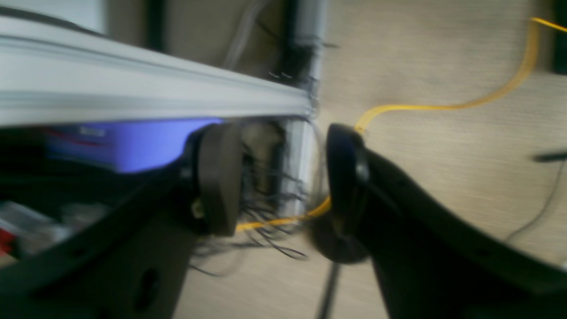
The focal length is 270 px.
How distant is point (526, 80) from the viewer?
34.2 cm

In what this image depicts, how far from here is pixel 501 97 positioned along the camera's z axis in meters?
0.354

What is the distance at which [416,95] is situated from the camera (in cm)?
38.8

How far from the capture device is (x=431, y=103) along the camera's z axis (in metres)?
0.383

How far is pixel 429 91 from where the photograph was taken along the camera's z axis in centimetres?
38.1

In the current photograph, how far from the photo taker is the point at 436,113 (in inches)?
15.00

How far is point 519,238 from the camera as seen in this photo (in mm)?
370
